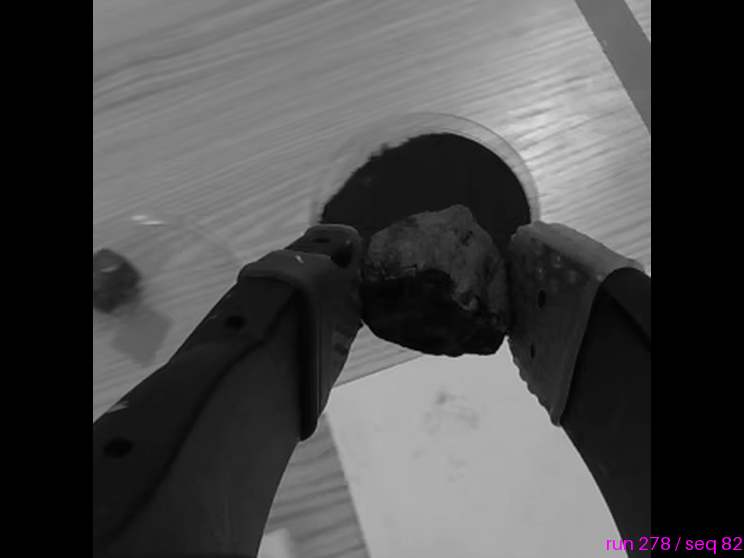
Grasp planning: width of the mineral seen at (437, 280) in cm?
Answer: About 3.1 cm
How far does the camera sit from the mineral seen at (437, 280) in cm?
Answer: About 12.9 cm
